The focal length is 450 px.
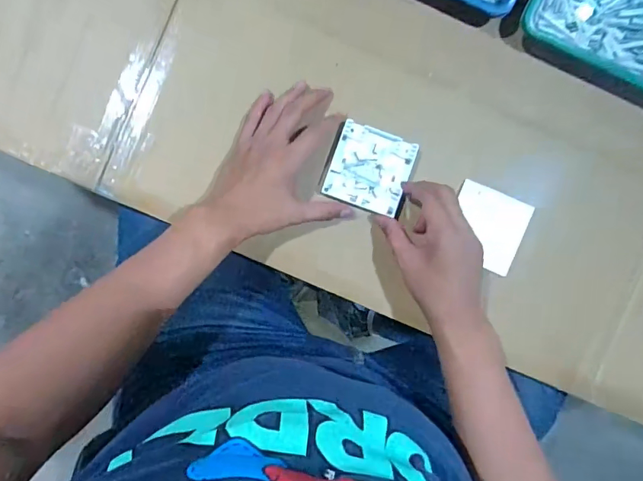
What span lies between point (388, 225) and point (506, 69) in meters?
0.238

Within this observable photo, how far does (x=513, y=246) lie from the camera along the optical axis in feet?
1.722

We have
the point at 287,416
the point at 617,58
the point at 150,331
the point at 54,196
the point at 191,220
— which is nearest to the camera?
the point at 287,416

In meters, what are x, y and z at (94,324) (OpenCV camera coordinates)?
(-0.182, 0.067, 0.363)

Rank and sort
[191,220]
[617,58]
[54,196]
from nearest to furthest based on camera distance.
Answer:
[191,220] → [617,58] → [54,196]

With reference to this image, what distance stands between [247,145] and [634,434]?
0.566 m

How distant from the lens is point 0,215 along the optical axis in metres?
1.235

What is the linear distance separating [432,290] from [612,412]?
0.993ft

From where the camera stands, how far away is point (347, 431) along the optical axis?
0.927 ft

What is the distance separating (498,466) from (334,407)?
186 millimetres

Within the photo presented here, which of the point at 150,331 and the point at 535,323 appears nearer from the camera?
the point at 150,331

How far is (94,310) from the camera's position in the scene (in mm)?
368

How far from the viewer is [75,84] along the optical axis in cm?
50.4

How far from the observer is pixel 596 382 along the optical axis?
0.544m

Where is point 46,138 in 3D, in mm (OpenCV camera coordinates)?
(-301, -111, 495)

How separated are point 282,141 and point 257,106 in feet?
0.183

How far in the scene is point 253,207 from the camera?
45.7cm

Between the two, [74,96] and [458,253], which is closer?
[458,253]

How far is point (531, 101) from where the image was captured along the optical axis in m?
0.521

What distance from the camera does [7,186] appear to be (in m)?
1.214

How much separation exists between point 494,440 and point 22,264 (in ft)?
4.168

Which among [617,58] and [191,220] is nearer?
[191,220]

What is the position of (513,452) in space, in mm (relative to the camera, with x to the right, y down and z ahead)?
(167, 185, 393)
